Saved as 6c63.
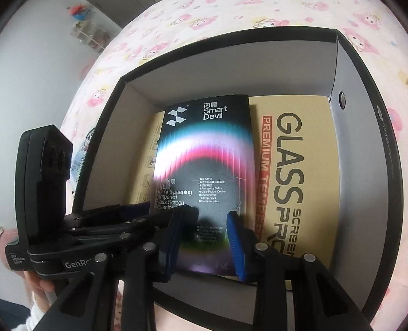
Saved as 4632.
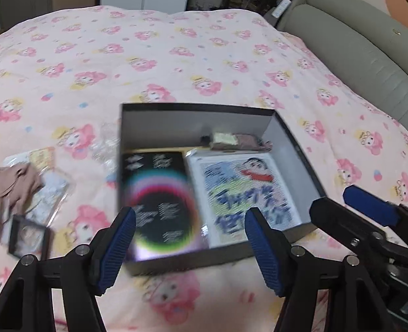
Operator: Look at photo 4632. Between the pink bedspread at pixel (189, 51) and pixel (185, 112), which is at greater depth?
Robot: pink bedspread at pixel (189, 51)
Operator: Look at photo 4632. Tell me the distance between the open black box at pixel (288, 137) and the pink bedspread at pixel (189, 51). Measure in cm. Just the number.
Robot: 50.7
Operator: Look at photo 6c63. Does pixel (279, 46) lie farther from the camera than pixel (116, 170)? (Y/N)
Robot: N.
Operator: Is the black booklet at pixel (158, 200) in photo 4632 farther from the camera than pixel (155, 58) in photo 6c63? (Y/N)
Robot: Y.
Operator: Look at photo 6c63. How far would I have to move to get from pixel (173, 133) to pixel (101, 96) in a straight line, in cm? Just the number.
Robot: 42.0
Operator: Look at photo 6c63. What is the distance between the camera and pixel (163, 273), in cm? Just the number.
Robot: 6.5
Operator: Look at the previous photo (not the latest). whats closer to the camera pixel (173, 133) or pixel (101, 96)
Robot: pixel (173, 133)
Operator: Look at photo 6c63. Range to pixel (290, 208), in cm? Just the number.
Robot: 13.1
